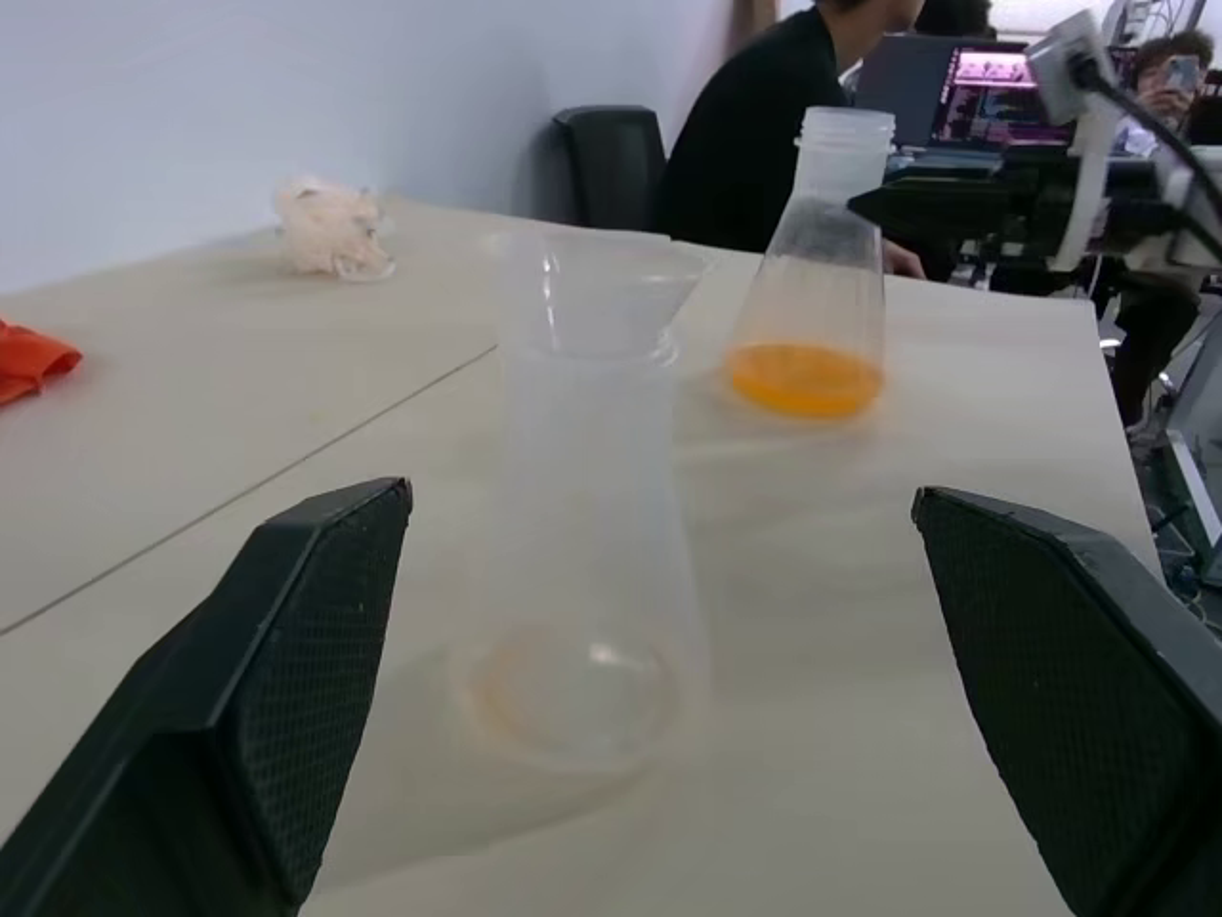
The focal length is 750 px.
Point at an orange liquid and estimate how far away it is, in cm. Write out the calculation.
Location: (804, 381)
Edge pixels: (731, 373), (881, 387)
Size in the image = √((881 - 731)² + (387 - 373)²) = 151 px
Physical size ≈ 8.6 cm
Distance = focal length × physical size / size in the image = 750 × 8.6 / 151 = 42.7 cm
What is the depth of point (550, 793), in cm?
20.5
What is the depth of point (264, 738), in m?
0.061
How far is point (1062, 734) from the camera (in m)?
0.070
